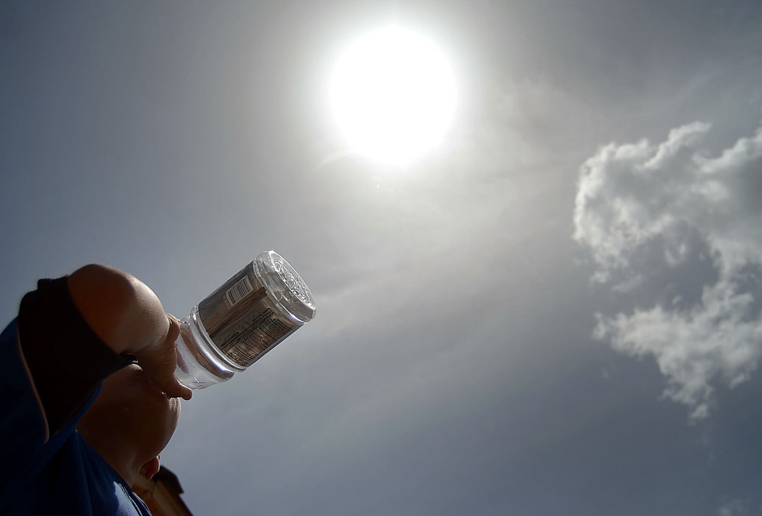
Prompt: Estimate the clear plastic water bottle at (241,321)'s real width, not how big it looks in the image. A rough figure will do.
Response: About 6cm.

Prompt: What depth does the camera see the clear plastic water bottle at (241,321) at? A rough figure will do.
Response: About 41cm.

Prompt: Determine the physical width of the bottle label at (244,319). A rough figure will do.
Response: About 6cm.

